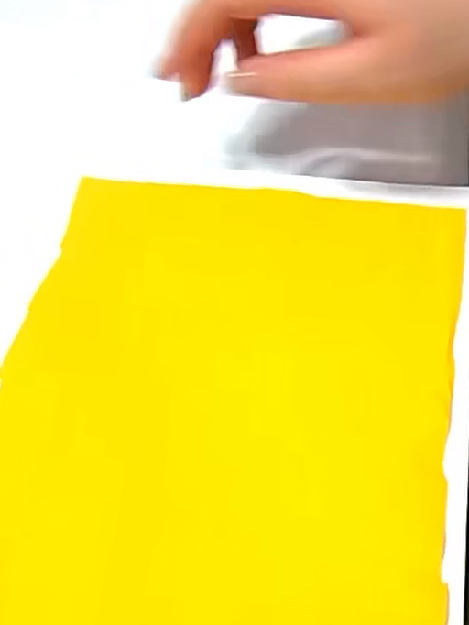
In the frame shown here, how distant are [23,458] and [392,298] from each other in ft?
0.589

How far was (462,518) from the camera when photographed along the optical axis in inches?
11.45

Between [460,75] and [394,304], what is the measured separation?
114mm

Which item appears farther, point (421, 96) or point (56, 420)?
point (56, 420)

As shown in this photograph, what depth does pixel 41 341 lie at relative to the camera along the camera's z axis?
34.9 centimetres

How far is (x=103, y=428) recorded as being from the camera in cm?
33.9

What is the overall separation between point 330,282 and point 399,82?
0.108m

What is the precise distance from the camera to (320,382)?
1.088 feet

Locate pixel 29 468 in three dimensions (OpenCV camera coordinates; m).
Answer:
(-0.087, 0.066, 0.336)

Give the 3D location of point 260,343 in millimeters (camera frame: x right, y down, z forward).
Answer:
(13, 14, 341)

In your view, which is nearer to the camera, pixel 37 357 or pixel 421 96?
pixel 421 96

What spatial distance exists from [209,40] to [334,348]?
0.151 meters

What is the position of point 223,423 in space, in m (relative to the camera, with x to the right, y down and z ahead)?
(-0.003, 0.049, 0.336)

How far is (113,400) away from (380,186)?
159 millimetres

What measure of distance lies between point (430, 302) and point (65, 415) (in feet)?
0.573

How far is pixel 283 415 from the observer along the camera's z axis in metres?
0.332

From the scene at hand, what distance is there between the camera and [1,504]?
0.332 metres

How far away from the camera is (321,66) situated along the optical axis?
0.260m

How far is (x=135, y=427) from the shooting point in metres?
0.338

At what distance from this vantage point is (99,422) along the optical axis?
34.0 centimetres
